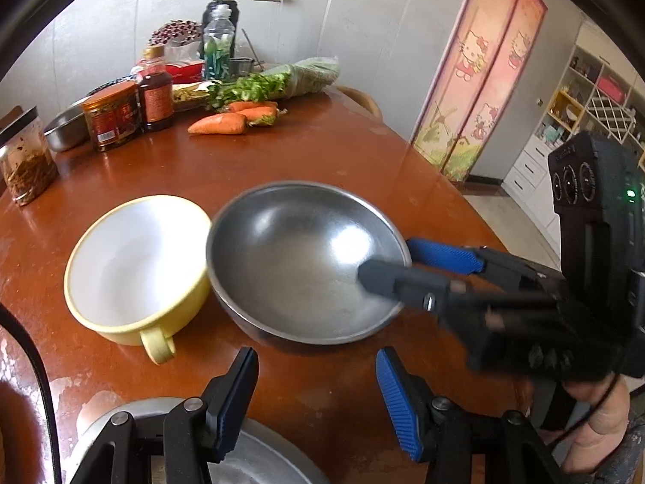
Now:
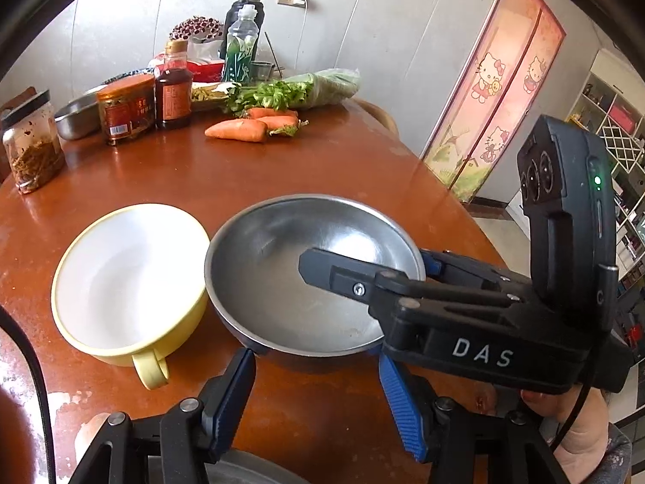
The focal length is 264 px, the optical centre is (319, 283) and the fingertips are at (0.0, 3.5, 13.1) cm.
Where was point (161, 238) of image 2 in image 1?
[165, 225]
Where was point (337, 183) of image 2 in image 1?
[321, 167]
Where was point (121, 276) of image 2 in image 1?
[129, 263]
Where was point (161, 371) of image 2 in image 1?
[168, 347]
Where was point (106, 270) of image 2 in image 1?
[116, 259]
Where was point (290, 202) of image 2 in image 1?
[275, 190]
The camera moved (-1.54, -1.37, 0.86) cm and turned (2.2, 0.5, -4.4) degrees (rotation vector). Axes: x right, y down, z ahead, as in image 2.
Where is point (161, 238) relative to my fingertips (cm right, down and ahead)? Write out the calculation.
In image 1: (165, 225)
Lens distortion: too large to triangulate
Depth by eye ≈ 16.2 cm
Right of the camera ≈ -11.2 cm
Down from the camera ≈ -3.2 cm
Offset = (right, down, depth) - fingertips = (-11.2, -3.2, 16.2) - (0.0, 3.5, 13.1) = (-11.2, -6.7, 3.1) cm
Between the fingers? no
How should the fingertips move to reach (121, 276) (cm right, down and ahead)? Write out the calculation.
In image 1: (129, 263)
Lens distortion: too large to triangulate
Depth by eye ≈ 15.3 cm
Right of the camera ≈ -14.4 cm
Down from the camera ≈ -0.5 cm
Offset = (right, down, depth) - fingertips = (-14.4, -0.5, 15.3) - (0.0, 3.5, 13.1) = (-14.4, -4.0, 2.2) cm
Between the fingers? no
